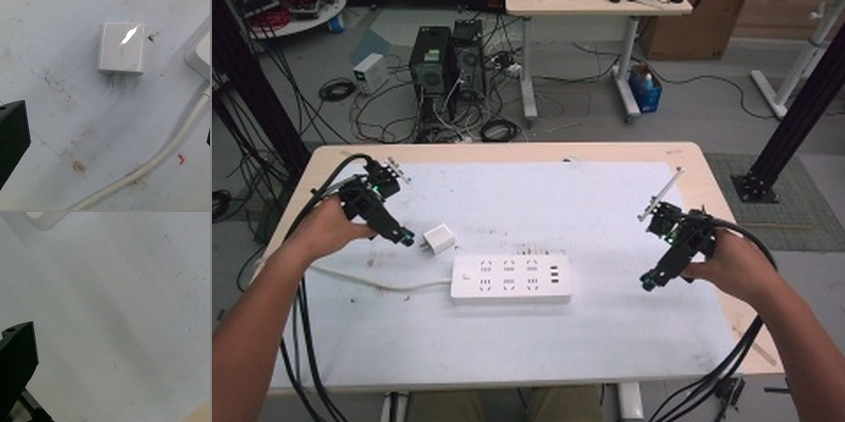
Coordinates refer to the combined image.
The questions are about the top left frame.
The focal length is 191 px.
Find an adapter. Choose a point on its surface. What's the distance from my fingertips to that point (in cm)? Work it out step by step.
Where the fingertips would meet: at (117, 117), depth ≈ 11.4 cm
Adapter: at (122, 47), depth ≈ 18.7 cm
Forward = object depth - fingertip depth = 18.7 - 11.4 = 7.3 cm
Right of the fingertips ≈ 1.1 cm
Down from the fingertips ≈ -6.4 cm
Distance = √(forward² + right² + down²) = √(7.3² + 1.1² + (-6.4)²) = 9.8 cm
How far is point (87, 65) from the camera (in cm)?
21.7
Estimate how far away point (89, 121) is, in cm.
21.5
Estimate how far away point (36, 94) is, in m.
0.222
